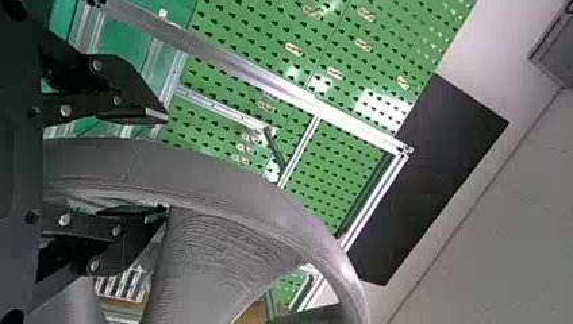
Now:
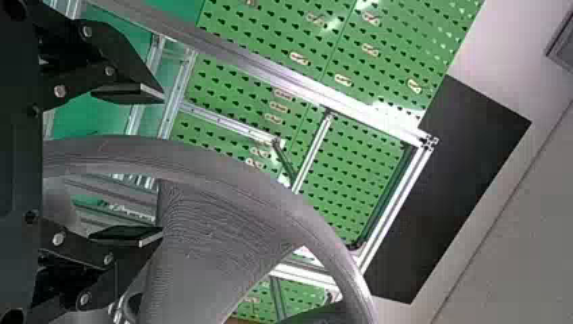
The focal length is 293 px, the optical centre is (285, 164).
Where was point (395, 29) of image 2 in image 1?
[388, 26]
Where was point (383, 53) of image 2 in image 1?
[375, 49]
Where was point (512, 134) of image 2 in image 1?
[490, 134]
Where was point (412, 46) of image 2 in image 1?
[404, 44]
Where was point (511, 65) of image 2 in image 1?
[496, 67]
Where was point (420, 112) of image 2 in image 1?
[407, 108]
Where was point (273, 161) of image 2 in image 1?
[264, 147]
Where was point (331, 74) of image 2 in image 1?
[324, 67]
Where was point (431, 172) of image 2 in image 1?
[413, 165]
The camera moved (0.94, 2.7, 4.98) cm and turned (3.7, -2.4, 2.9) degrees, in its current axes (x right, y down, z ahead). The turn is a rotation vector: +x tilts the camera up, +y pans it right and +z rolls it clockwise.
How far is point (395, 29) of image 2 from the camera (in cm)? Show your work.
In image 1: (388, 26)
Lens distortion: small
With the camera's turn undone = (388, 26) rotated by (-3.7, 2.4, -2.9) degrees = (392, 41)
Shift in y = 41 − 29 = 12 px
Pixels from centre = 41 − 164 = -123 px
Depth = (focal length × move down − pixels from centre × move ahead) ÷ shift = (293 × 2.7 − (-123) × 4.98) ÷ 12 = (791.1 − (-612.54)) ÷ 12 = 1403.64 ÷ 12 = 117.0 cm
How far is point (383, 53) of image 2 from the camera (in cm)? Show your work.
In image 1: (375, 49)
Lens distortion: small
With the camera's turn undone = (375, 49) rotated by (-3.7, 2.4, -2.9) degrees = (381, 64)
Shift in y = 64 − 53 = 11 px
Pixels from centre = 64 − 164 = -100 px
Depth = (focal length × move down − pixels from centre × move ahead) ÷ shift = (293 × 2.7 − (-100) × 4.98) ÷ 11 = (791.1 − (-498)) ÷ 11 = 1289.1 ÷ 11 = 117.2 cm
